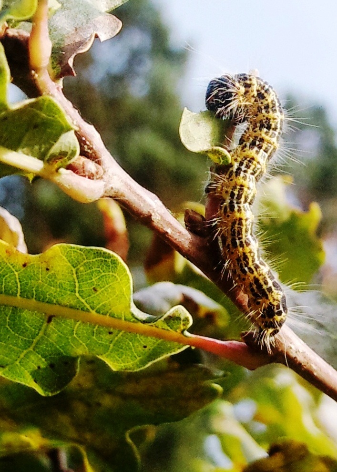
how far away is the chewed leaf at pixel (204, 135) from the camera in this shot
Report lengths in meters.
The depth is 0.114 m.
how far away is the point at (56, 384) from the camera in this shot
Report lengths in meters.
The depth is 0.114 m.
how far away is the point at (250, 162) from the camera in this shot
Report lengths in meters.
The depth is 0.147 m.
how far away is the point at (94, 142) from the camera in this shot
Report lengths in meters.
The depth is 0.108 m.
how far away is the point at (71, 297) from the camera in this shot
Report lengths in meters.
The depth is 0.110 m.
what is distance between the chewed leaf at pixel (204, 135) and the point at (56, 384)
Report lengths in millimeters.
Close to 46 mm.
